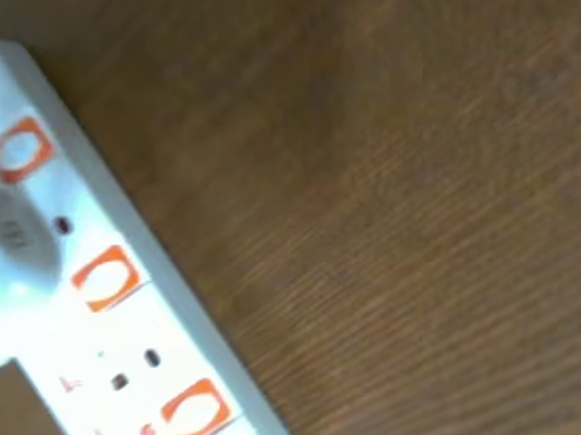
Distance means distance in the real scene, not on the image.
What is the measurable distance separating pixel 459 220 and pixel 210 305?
0.310ft

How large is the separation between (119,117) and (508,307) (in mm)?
151

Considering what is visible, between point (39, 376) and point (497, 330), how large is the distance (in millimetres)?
165

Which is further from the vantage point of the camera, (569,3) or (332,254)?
(332,254)

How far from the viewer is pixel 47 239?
0.755 ft

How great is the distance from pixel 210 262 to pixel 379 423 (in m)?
0.081

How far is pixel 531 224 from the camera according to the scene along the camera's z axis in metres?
0.205

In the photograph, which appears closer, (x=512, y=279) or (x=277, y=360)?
(x=512, y=279)

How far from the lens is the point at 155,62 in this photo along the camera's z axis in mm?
244

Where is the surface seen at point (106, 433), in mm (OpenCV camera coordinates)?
(-66, 78, 245)

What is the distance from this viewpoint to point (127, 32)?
247 millimetres

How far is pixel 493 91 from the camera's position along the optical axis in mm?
203

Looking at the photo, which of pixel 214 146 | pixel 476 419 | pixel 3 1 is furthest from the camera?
pixel 3 1

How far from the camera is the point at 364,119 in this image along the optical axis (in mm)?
219

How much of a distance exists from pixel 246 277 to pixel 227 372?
3.4cm

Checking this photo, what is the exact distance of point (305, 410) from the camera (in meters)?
0.242

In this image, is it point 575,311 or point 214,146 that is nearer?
point 575,311

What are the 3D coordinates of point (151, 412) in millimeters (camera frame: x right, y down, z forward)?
(-48, 68, 235)

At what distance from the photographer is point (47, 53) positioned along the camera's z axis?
0.261 m

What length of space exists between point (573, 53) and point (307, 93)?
3.17 inches

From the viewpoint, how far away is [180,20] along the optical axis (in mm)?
238

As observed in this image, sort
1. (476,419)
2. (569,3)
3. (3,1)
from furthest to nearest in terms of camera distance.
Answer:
(3,1), (476,419), (569,3)

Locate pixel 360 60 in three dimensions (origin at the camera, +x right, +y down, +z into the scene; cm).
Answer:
(2.2, -4.9, 21.7)
